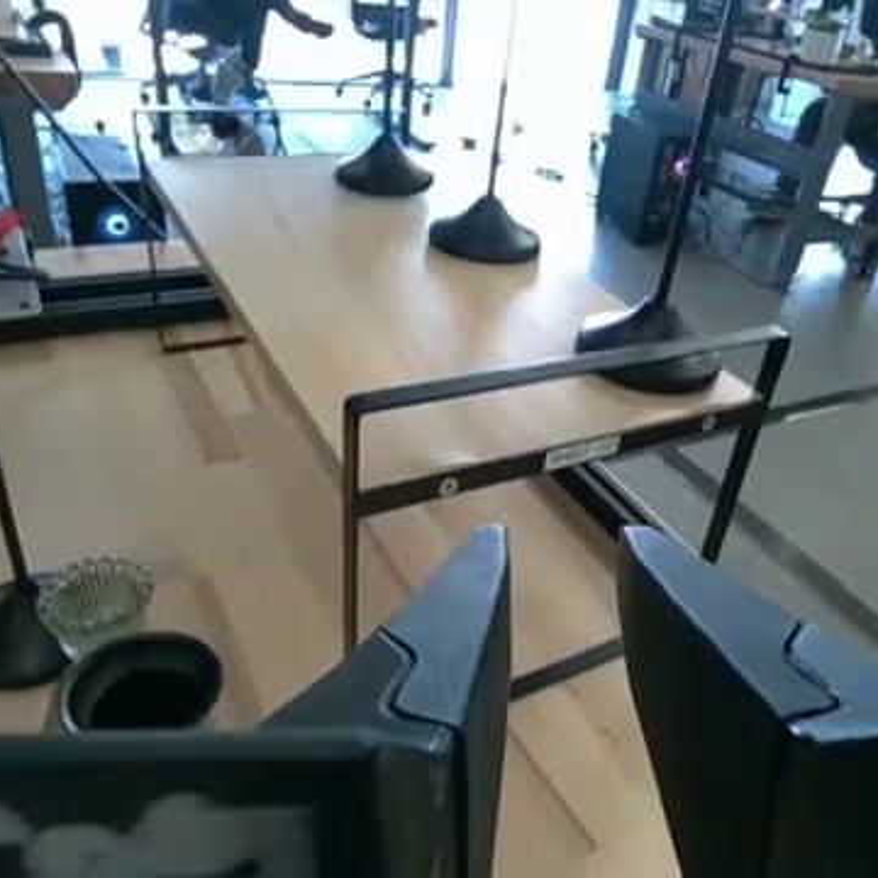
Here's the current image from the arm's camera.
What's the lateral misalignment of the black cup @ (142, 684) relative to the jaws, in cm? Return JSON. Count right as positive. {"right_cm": -9.2}
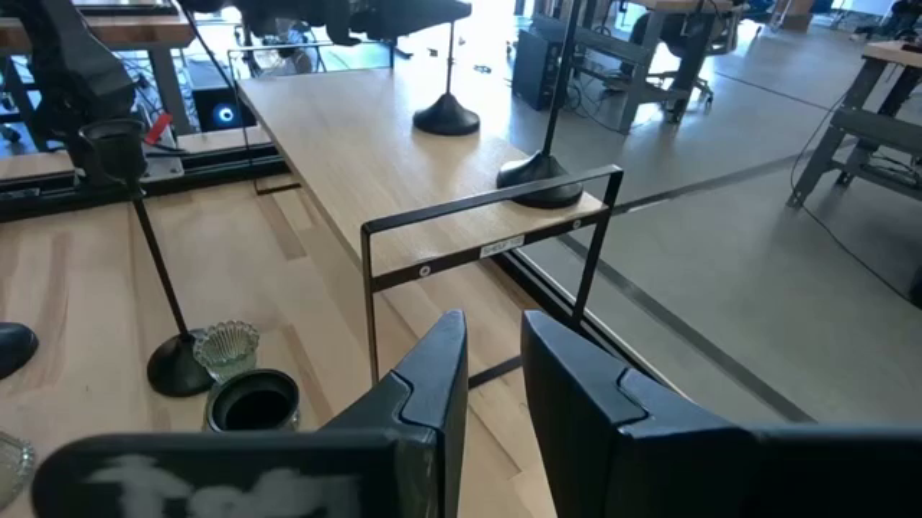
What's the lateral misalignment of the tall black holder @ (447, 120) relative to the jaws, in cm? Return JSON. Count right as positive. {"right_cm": -2.3}
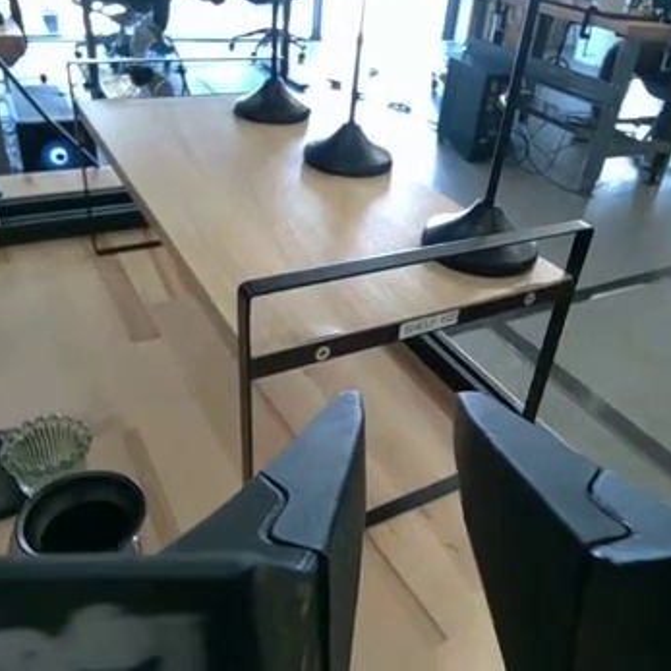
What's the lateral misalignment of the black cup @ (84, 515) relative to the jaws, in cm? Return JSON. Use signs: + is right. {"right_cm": -9.0}
